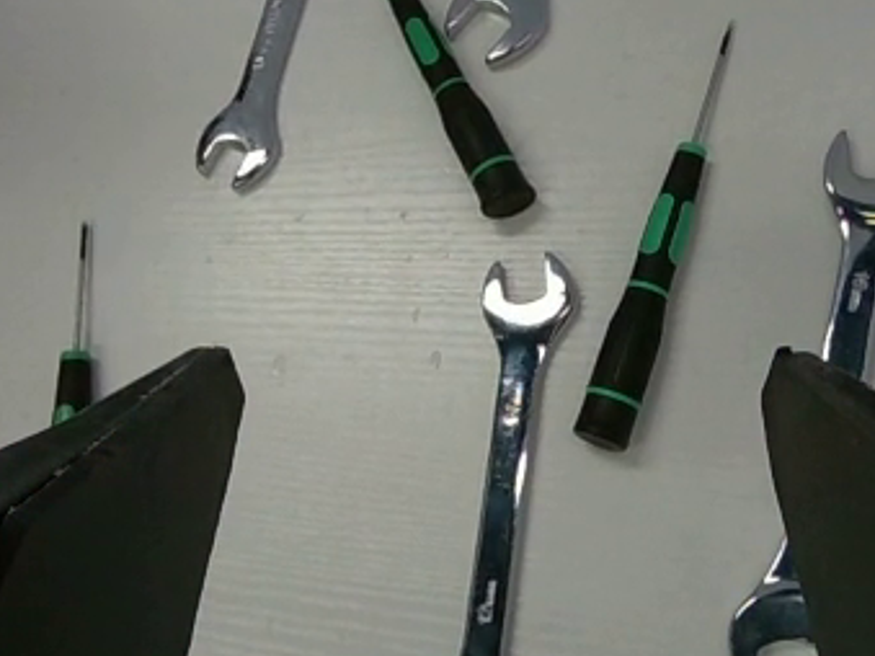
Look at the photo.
[request] Distance between end-effector fingertips and the small wrench in m?
[reply] 0.159
[request] how far do the fingers have to go forward to get to the screwdriver
Measure in m.
[reply] 0.110
[request] Determine the left-right offset of the screwdriver from the fingertips. Measure in m. Use signs: + is right.
[reply] +0.046
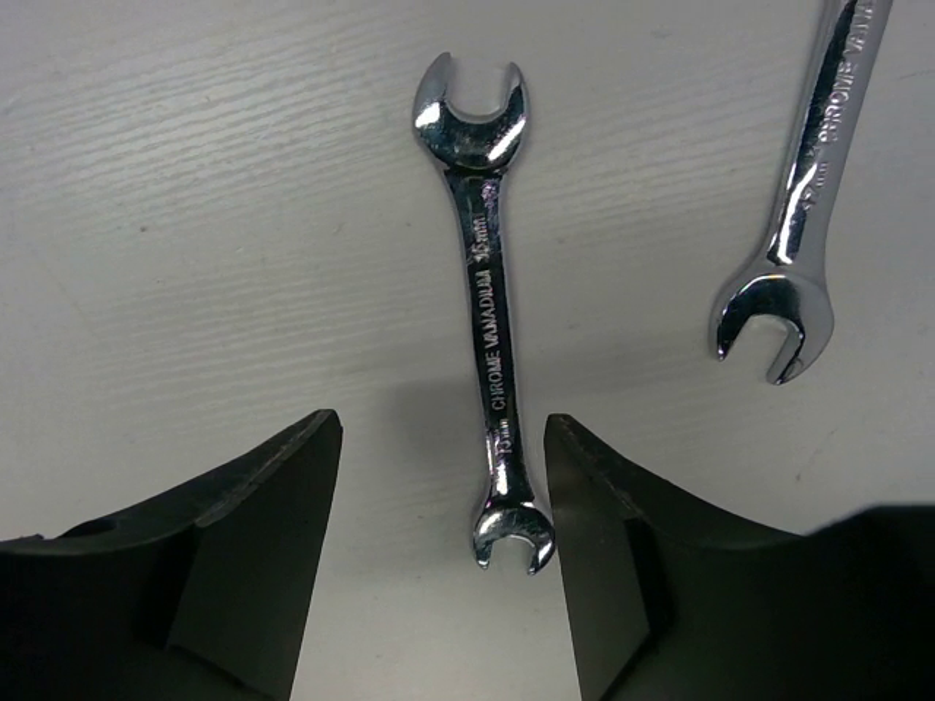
[request] Distance between end-effector fingertips and the long wrench seen at (x=807, y=192) in m?
[reply] 0.119
[request] how far do the fingers have to go forward to get to the stamped wrench seen at (x=490, y=313)
Measure in m.
[reply] 0.033
[request] Determine the left-right offset of the stamped wrench seen at (x=490, y=313) from the fingertips. Measure in m. Count right as positive.
[reply] +0.013
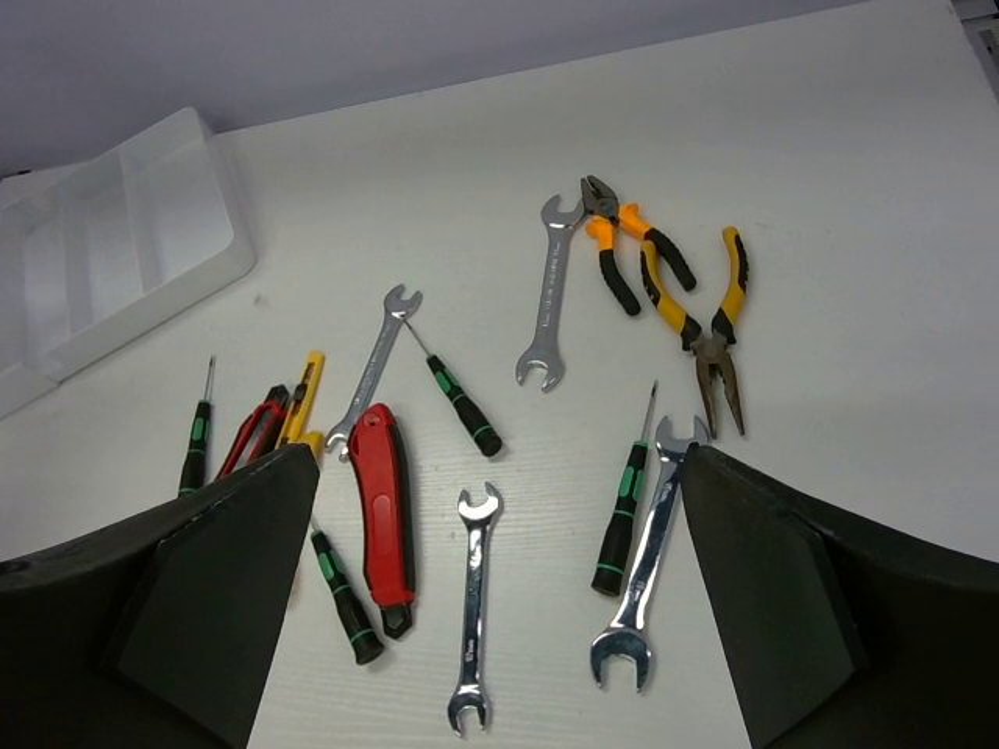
[request] Distance between end-effector fingertips and the wrench seen at (x=645, y=546) in m?
[reply] 0.251
